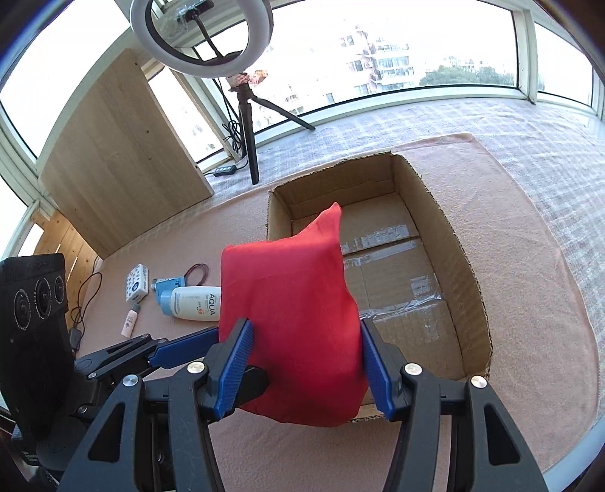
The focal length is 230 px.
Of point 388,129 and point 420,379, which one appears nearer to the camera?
point 420,379

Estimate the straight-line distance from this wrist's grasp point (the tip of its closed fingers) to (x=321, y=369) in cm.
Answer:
3.2

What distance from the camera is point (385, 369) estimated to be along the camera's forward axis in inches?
3.01

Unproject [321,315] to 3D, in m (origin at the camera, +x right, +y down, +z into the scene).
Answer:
(0.008, 0.024, 0.105)

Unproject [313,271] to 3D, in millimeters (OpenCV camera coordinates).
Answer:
(4, 4, 108)

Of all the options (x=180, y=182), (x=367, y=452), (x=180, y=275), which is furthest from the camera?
(x=180, y=182)

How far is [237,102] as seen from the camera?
438 millimetres

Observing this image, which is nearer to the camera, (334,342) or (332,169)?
(334,342)

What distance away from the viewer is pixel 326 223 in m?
0.13

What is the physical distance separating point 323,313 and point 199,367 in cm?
5.9

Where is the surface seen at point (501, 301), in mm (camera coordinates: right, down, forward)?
(206, 40, 175)

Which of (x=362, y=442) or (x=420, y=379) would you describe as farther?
(x=362, y=442)

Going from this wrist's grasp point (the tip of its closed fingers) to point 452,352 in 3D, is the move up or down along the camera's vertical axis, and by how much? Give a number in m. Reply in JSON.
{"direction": "down", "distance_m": 0.046}

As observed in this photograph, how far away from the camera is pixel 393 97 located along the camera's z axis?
1.401 feet

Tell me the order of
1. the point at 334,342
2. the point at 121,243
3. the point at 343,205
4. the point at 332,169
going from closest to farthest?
the point at 334,342 < the point at 332,169 < the point at 343,205 < the point at 121,243

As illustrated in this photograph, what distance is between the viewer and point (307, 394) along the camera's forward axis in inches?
4.08

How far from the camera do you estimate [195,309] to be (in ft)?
0.94

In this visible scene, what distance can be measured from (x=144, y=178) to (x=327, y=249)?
0.52 meters

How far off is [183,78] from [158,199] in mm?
287

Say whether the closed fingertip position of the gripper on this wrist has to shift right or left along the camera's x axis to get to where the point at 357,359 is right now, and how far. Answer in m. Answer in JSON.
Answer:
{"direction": "right", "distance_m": 0.025}

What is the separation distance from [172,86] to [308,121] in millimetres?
348

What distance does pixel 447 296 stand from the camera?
0.641 ft

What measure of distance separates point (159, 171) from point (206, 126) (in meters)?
0.17

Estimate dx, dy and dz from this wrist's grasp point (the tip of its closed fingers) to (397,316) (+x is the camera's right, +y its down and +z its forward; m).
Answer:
(0.091, 0.016, 0.082)

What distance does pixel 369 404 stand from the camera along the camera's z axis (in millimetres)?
179

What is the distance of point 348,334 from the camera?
0.349 ft

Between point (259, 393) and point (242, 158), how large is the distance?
0.53m
